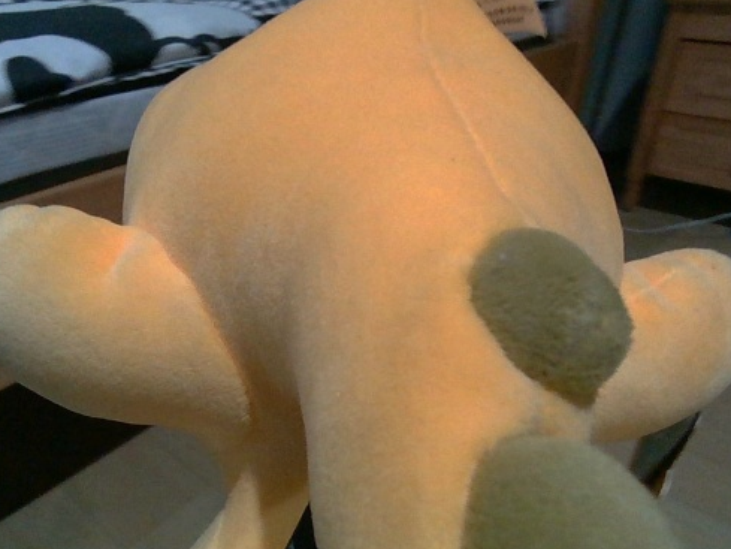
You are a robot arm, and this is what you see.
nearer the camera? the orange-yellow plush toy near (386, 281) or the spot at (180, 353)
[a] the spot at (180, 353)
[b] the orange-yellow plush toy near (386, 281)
b
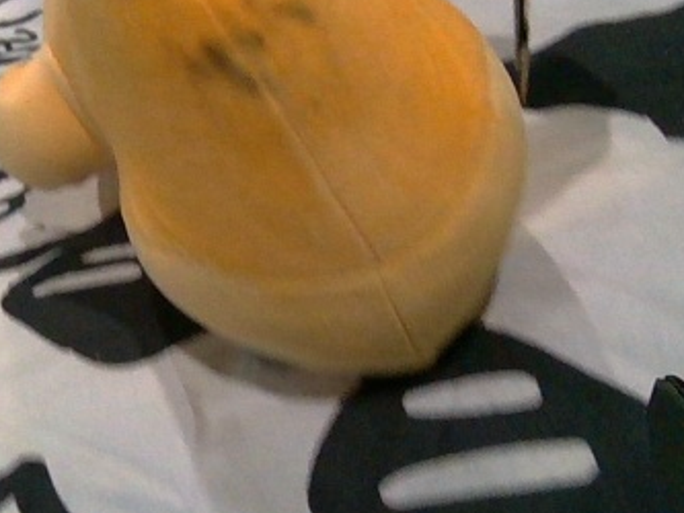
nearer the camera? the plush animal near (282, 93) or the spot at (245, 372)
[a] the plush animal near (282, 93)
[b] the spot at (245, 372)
a
